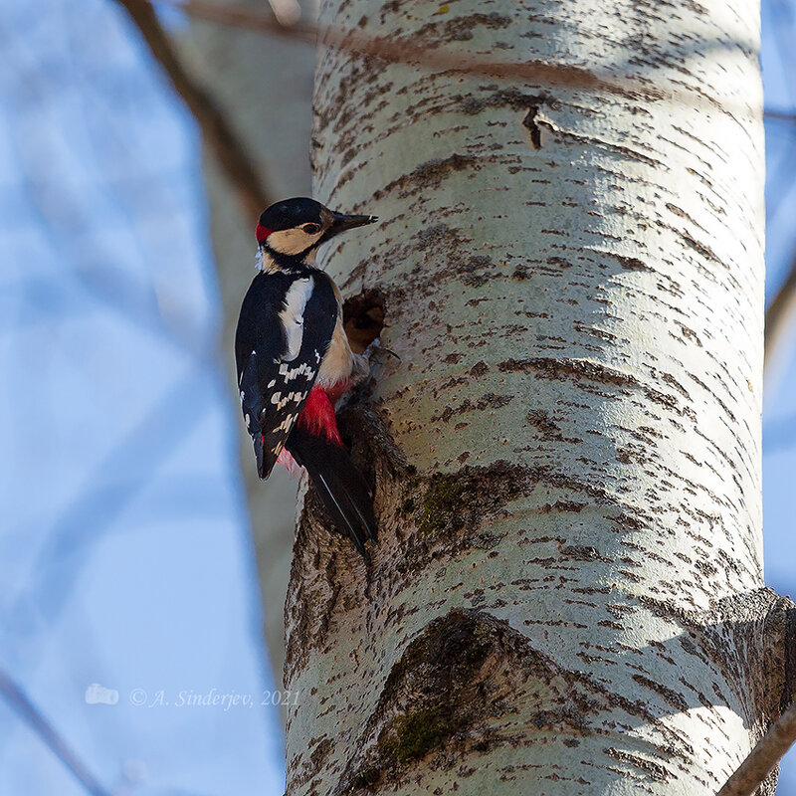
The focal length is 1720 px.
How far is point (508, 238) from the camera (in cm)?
77.3
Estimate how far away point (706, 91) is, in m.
0.829
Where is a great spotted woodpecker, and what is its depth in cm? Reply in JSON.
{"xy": [300, 359], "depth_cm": 94.5}
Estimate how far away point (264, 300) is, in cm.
101.7
